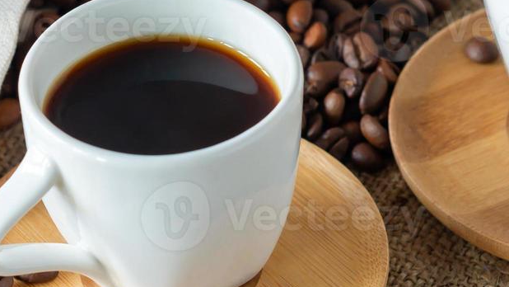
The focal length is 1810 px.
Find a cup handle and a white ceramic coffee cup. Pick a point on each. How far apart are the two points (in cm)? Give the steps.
Cup handle: at (11, 215), depth ~ 42.9 cm
White ceramic coffee cup: at (151, 195), depth ~ 42.3 cm
Difference in the image plane ~ 3.4 cm
Depth difference = 42.9 - 42.3 = 0.6 cm
Total distance = sqrt(difference in the image plane**2 + depth difference**2) = sqrt(3.4**2 + 0.6**2) = 3.5 cm
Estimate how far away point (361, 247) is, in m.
0.478
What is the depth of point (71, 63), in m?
0.458
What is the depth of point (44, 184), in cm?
43.1
